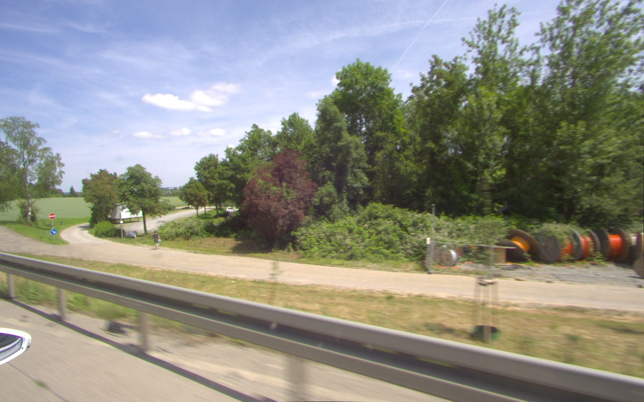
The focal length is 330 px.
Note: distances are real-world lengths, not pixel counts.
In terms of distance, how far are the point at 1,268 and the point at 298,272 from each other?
55.1 feet

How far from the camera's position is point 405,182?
34604mm

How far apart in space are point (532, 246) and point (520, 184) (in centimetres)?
651

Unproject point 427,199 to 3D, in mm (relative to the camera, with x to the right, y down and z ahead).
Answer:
(9993, -718, 31305)

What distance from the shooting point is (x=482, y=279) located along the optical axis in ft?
63.1

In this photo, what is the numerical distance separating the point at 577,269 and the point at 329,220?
20811mm

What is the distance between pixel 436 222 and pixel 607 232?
37.6 feet

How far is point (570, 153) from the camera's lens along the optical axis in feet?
89.9

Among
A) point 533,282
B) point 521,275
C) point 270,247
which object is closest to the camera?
point 533,282

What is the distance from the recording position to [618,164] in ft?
84.0

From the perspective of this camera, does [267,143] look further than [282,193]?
Yes

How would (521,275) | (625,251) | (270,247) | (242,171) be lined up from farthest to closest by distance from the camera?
1. (242,171)
2. (270,247)
3. (625,251)
4. (521,275)

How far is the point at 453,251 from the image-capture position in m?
22.8

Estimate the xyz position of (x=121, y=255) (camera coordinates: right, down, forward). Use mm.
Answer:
(-17417, 4031, 28568)

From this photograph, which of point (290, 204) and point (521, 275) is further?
point (290, 204)

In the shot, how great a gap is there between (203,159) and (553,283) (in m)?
59.6

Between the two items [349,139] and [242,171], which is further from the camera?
[242,171]

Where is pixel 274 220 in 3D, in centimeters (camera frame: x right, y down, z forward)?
(-415, 112, 2844)

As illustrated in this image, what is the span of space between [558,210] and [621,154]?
5.81 metres

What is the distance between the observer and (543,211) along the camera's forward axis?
27.2m

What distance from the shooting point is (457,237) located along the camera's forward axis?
84.4ft

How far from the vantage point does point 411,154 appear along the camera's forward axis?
4527 cm

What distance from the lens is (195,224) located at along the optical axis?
126 feet
